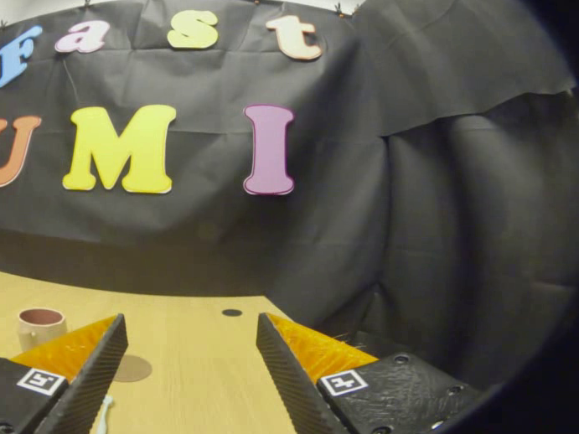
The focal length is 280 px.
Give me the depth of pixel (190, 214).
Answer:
28.6 in
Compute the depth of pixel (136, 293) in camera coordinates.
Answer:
27.7 in
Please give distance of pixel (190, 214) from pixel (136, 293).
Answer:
13.1 in
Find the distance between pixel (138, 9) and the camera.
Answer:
27.4 in
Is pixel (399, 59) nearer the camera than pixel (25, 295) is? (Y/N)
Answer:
N
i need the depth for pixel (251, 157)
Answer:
30.3 in
